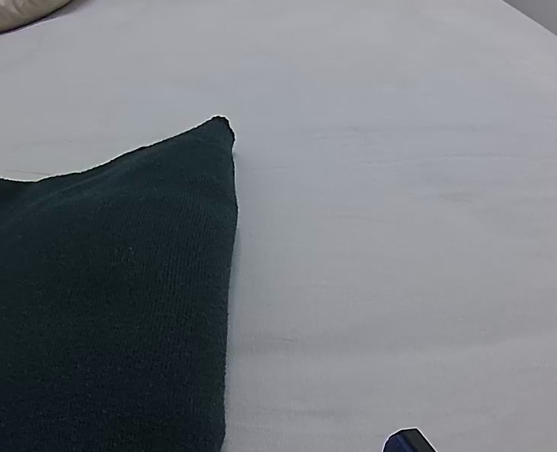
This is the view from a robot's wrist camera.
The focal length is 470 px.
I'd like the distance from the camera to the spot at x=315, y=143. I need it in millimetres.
348 millimeters
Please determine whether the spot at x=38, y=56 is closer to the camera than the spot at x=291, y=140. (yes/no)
no
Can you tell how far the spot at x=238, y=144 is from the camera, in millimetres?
341 millimeters
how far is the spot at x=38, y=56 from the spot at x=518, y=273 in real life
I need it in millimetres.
590 millimeters
